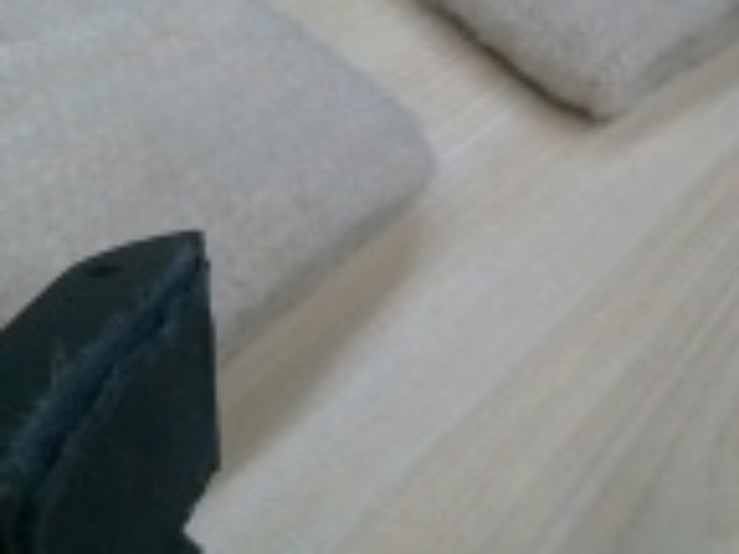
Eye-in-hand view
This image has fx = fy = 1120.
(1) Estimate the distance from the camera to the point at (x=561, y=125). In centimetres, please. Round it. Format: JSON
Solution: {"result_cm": 20}
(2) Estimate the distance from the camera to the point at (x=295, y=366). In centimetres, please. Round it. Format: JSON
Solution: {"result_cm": 16}
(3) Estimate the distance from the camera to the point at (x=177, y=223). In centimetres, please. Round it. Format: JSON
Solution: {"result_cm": 15}
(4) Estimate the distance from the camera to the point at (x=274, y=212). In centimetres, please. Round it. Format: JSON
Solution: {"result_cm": 16}
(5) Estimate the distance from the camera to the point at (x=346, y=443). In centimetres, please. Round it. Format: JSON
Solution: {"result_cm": 16}
